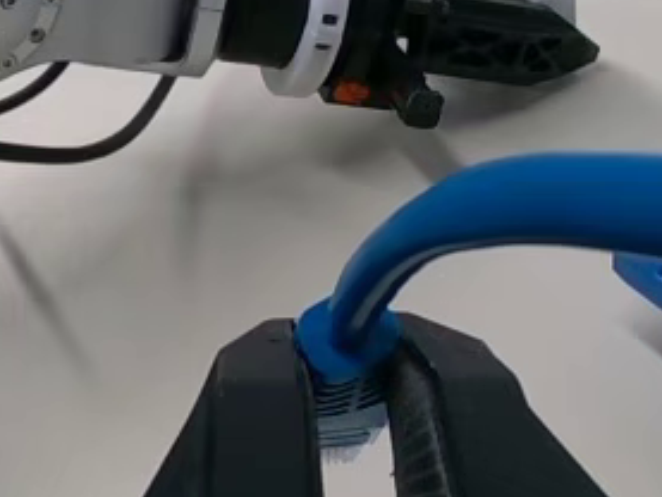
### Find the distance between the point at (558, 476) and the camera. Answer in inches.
approximately 2.8 inches

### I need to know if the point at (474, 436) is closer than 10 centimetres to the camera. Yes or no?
yes

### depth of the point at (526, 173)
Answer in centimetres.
approximately 6.5 centimetres

